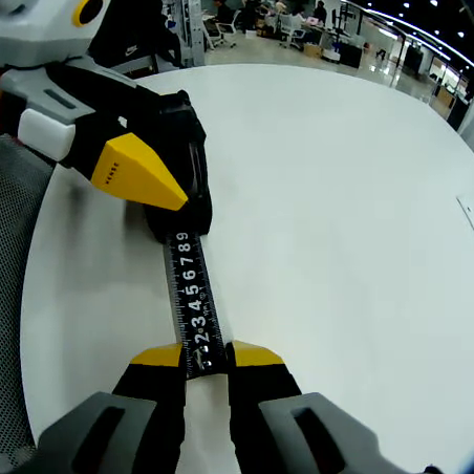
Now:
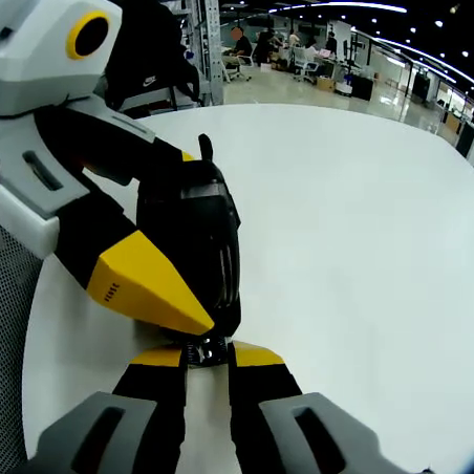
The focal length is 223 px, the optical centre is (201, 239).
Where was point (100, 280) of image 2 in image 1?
[104, 164]
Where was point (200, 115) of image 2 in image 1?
[181, 76]
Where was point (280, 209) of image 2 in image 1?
[249, 143]
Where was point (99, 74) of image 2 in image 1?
[90, 39]
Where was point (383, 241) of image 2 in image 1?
[347, 171]
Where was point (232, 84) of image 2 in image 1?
[216, 50]
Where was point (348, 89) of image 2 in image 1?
[336, 56]
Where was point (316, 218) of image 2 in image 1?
[282, 150]
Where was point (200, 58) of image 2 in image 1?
[182, 26]
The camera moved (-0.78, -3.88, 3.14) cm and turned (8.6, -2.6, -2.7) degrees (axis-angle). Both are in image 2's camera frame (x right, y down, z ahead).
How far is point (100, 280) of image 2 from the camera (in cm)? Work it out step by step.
Same point in image 1: (104, 164)
Lens distortion: too large to triangulate
Depth by eye ≈ 7.5 cm
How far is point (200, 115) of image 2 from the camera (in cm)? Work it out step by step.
Same point in image 1: (181, 76)
Lens distortion: too large to triangulate
Depth by eye ≈ 36.3 cm
